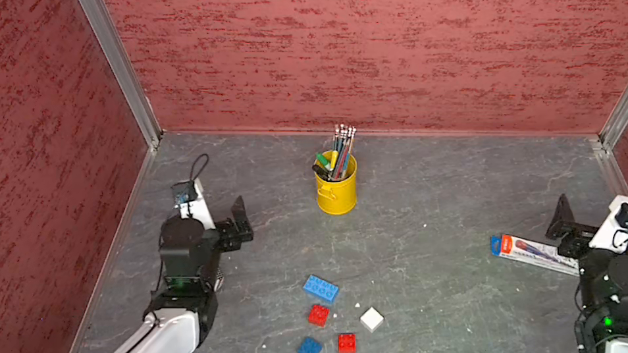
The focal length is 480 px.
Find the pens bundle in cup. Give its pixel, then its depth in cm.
(332, 166), 101.8 cm
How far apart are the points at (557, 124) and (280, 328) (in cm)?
86.5
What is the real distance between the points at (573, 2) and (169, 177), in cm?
98.5
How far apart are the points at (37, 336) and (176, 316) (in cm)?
40.2
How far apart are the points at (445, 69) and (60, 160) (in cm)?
81.4
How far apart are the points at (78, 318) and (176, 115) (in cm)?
52.8
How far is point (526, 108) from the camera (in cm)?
119.5
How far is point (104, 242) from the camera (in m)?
1.051
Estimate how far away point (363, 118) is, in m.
1.226
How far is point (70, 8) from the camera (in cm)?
92.6
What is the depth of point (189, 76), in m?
1.126
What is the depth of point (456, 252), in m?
1.020
